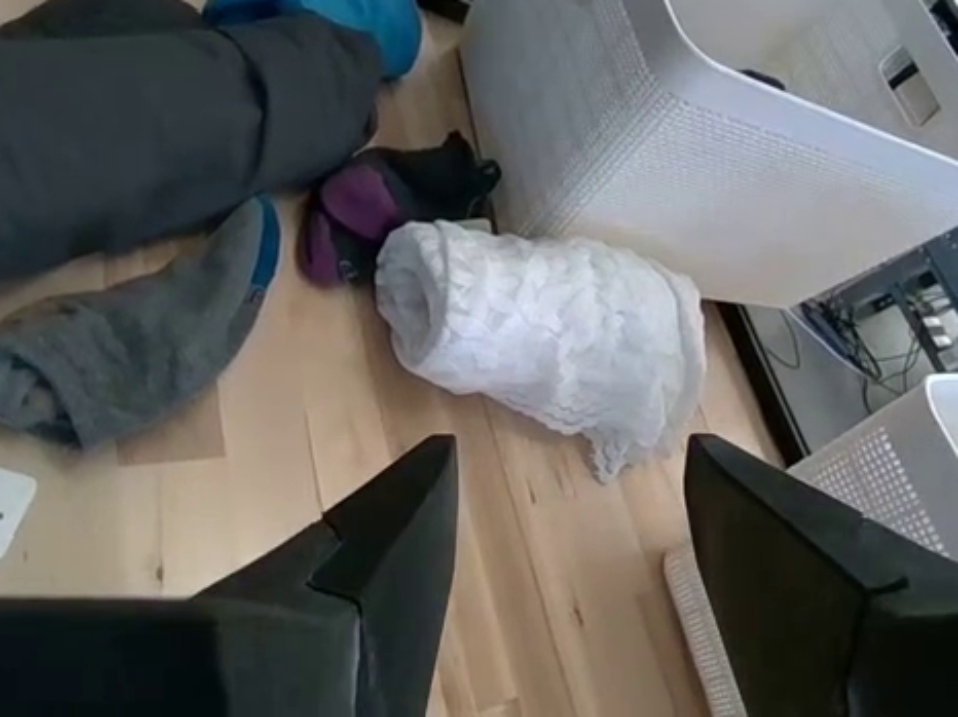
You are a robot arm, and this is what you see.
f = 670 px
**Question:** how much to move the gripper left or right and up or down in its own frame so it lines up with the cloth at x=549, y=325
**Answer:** Right 1.3cm, down 6.5cm.

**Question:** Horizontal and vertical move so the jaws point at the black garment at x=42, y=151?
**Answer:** Left 19.4cm, up 3.8cm.

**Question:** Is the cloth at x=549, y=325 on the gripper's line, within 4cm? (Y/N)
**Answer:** N.

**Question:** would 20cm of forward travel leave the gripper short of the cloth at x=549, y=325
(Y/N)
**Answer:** Y.

